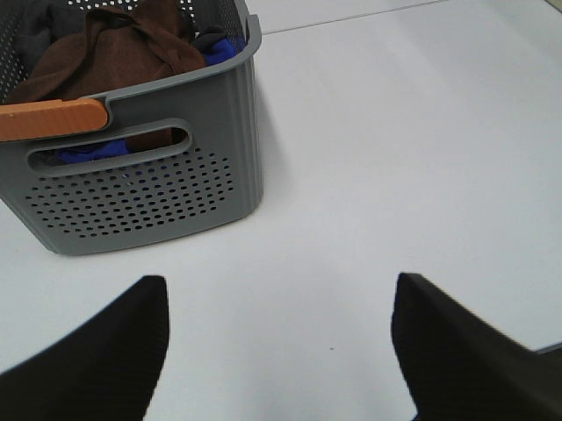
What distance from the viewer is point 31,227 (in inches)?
15.70

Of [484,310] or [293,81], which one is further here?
[293,81]

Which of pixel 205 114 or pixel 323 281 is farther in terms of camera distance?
pixel 323 281

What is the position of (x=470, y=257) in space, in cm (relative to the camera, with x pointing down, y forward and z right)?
(6.3, 41.9, 18.3)

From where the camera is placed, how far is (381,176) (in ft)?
1.62

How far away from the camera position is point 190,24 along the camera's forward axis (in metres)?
0.59

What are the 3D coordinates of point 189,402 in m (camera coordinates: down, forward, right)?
(0.167, 0.345, -0.071)

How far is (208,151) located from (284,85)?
0.29m

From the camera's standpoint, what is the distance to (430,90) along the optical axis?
0.59 metres

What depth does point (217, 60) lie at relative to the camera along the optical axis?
1.849 feet

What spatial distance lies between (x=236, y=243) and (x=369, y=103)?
27.6cm

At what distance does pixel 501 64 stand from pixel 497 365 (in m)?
0.65

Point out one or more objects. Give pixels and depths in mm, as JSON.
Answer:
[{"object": "grey perforated basket", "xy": [132, 198], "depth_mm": 379}, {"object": "orange handle", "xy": [54, 119], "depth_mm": 291}, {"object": "towel", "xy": [113, 53], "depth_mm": 468}]

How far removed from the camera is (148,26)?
0.53 meters

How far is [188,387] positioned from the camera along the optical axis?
0.35m

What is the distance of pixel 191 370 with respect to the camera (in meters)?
0.36

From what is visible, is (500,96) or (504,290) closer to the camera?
(504,290)

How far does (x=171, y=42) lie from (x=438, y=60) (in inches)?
14.98
